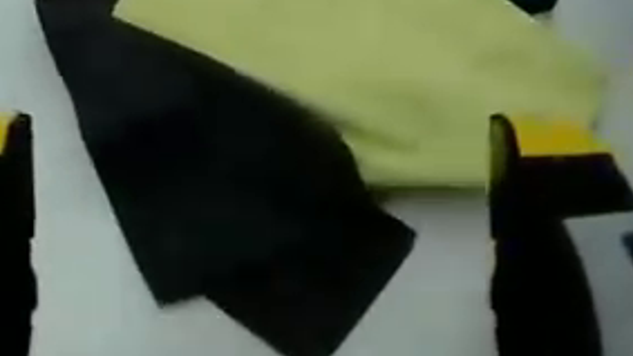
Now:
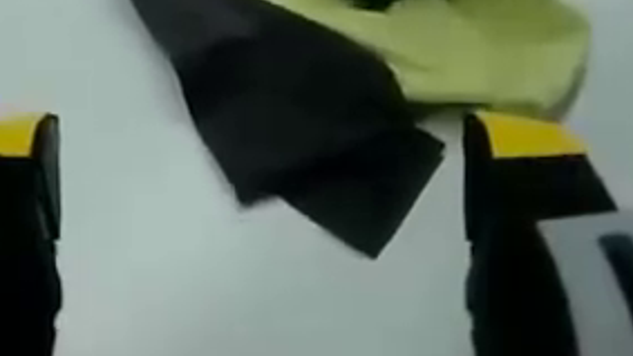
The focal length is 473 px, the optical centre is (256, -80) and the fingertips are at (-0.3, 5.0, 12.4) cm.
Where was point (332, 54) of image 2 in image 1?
[279, 125]
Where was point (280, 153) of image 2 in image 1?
[212, 245]
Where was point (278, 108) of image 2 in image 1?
[209, 194]
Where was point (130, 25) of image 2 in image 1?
[49, 81]
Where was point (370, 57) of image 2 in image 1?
[323, 129]
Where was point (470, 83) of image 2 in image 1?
[446, 160]
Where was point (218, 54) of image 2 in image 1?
[143, 127]
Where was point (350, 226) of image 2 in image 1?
[290, 334]
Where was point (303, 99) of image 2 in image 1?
[242, 180]
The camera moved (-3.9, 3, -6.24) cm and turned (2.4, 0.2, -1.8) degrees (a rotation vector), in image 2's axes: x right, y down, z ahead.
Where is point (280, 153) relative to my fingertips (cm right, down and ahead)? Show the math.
Same point in image 1: (212, 245)
Lens distortion: too large to triangulate
Depth by eye ≈ 22.8 cm
Right of the camera ≈ 1.3 cm
Down from the camera ≈ 12.3 cm
From the fingertips = (right, down, depth) − fingertips = (1.3, 12.3, 22.8) − (-0.3, 5.0, 12.4) = (1.6, 7.3, 10.4) cm
Between the fingers? no
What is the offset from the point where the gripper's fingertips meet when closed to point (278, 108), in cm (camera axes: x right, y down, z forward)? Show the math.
Same point in image 1: (209, 194)
Lens distortion: too large to triangulate
Depth by eye ≈ 25.1 cm
Right of the camera ≈ 1.2 cm
Down from the camera ≈ 10.6 cm
From the fingertips = (right, down, depth) − fingertips = (1.2, 10.6, 25.1) − (-0.3, 5.0, 12.4) = (1.5, 5.6, 12.7) cm
Between the fingers? no
